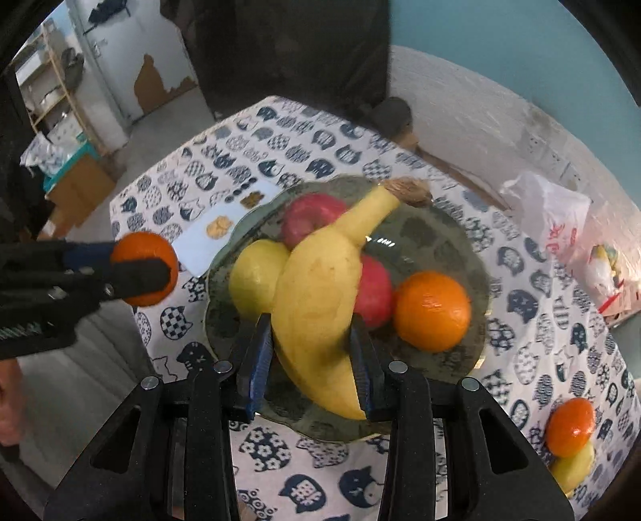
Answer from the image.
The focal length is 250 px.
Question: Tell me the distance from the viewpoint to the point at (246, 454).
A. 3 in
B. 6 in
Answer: B. 6 in

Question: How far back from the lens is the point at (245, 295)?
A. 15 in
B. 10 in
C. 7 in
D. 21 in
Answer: C. 7 in

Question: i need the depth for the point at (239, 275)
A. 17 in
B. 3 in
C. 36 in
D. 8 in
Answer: D. 8 in

